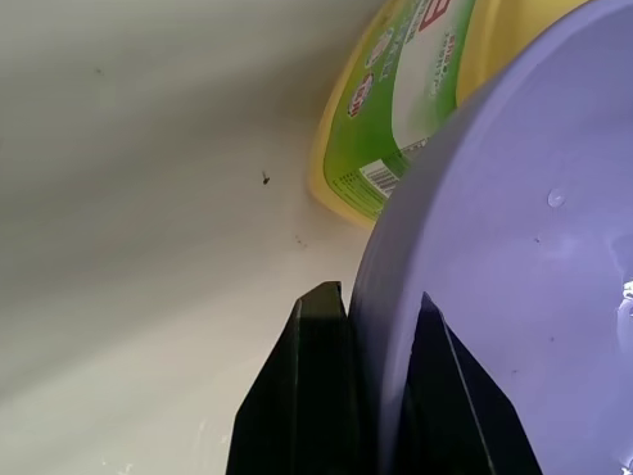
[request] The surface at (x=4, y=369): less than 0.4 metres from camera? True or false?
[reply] True
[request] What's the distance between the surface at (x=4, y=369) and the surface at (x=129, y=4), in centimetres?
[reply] 18.5 centimetres
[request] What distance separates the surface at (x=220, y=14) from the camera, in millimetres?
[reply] 278 millimetres
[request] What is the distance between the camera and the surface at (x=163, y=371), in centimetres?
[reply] 24.7 centimetres
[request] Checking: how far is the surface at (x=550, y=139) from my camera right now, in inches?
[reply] 4.5 inches
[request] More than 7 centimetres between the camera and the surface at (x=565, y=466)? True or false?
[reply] True
